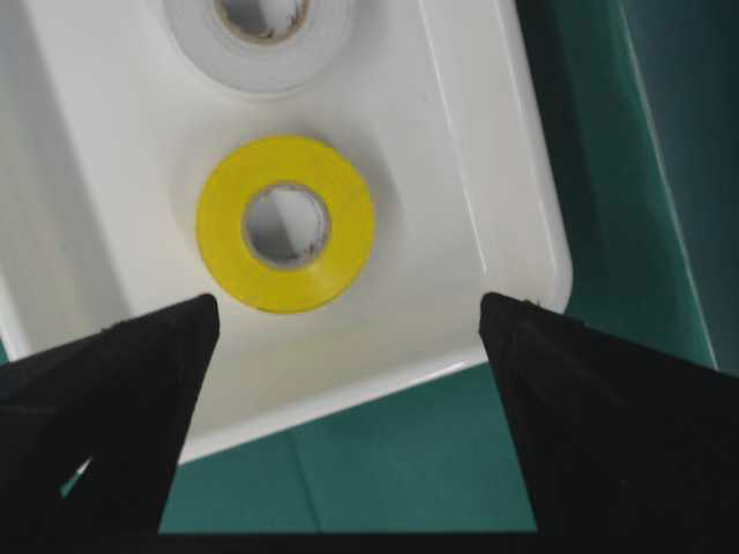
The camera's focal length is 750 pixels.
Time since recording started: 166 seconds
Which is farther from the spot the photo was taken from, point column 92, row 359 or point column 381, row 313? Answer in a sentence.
Seen from the camera, of point column 92, row 359 and point column 381, row 313 the further one is point column 381, row 313.

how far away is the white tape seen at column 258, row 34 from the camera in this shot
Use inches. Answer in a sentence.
The camera is separated from the white tape seen at column 258, row 34 by 11.7 inches.

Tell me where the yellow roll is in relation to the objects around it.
The yellow roll is in the white tray, next to the white roll.

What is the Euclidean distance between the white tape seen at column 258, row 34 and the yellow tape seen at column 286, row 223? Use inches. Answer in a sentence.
The distance separating the white tape seen at column 258, row 34 and the yellow tape seen at column 286, row 223 is roughly 3.0 inches.

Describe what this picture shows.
Two dark gripper fingers reach in over a white tray holding a yellow roll of tape and a partly visible white roll, with the tray resting on a teal surface.

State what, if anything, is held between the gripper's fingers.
The gripper is not holding anything between its fingers.

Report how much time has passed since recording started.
166 seconds

